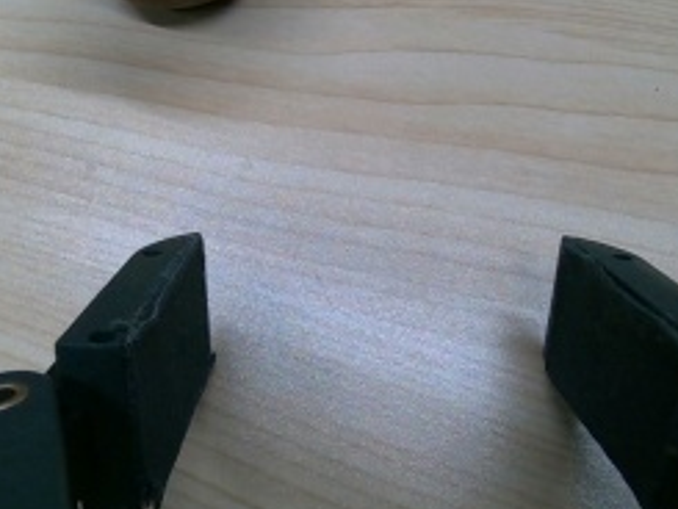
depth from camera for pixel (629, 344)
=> 7 cm.
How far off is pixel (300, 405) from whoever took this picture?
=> 10 cm.
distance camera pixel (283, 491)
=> 10 cm.
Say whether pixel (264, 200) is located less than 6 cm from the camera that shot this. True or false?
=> False.
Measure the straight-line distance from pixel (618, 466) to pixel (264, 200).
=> 8 cm.
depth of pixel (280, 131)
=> 13 cm.
